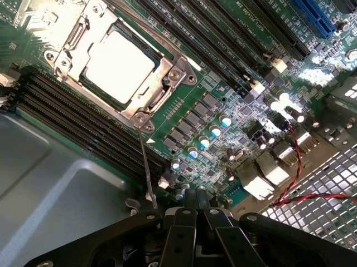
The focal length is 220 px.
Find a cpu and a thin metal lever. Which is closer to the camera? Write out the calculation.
Cpu: at (119, 65), depth ≈ 16.3 cm
Thin metal lever: at (146, 167), depth ≈ 19.4 cm
Compare the depths: 16.3 < 19.4
Closer to the camera: cpu
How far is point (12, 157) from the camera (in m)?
0.160
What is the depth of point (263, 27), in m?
0.158
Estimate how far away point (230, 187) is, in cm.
22.4
